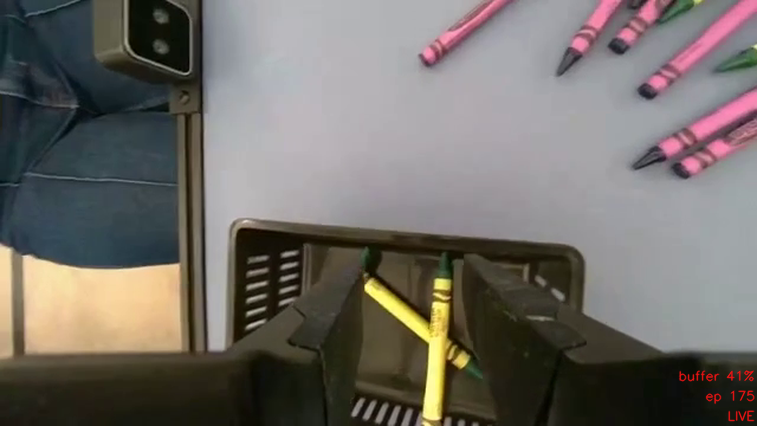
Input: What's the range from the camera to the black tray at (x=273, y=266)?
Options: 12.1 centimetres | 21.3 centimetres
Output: 21.3 centimetres
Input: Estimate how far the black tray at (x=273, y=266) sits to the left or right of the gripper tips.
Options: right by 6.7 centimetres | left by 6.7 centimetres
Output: left by 6.7 centimetres
